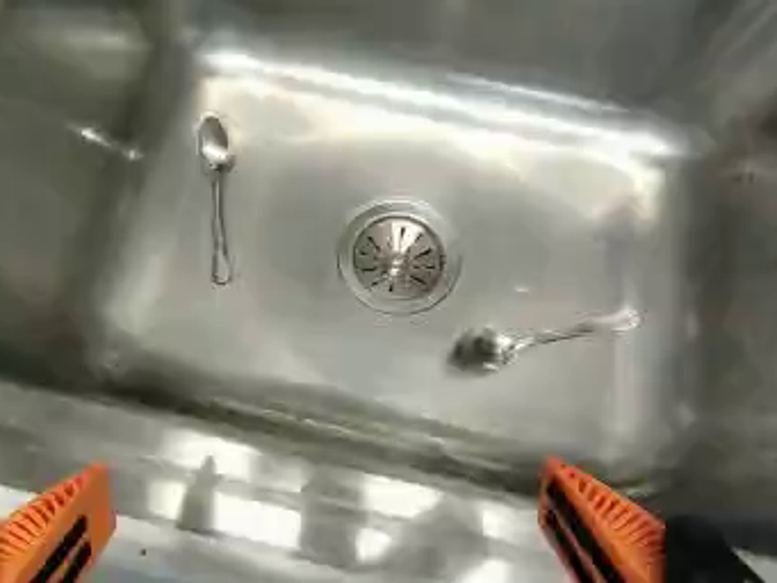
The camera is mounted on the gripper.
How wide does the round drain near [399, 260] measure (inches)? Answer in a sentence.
To grasp the round drain near [399, 260], the gripper must open about 4.0 in.
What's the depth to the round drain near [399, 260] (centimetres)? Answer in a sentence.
The distance from the camera to the round drain near [399, 260] is 50.2 cm.
